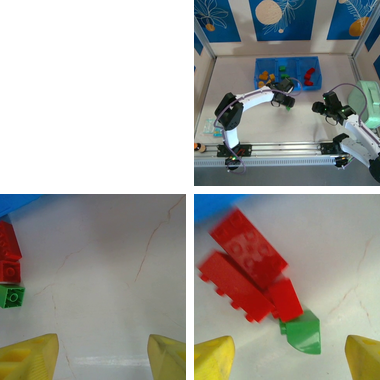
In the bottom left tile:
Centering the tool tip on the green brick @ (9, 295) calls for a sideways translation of 0.139 meters left.
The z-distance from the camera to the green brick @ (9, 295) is 0.225 meters.
